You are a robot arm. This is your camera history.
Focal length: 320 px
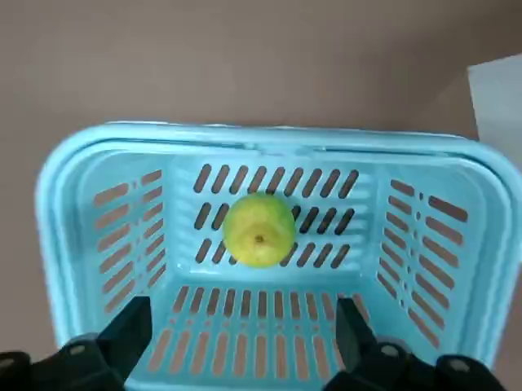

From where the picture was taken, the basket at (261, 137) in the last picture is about 19 centimeters away.
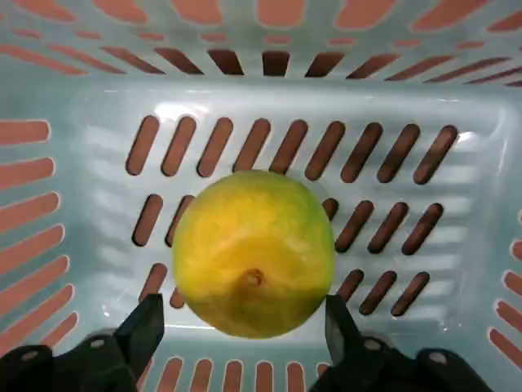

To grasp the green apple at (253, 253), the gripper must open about 7 centimeters.
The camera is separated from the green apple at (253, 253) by 13 centimeters.
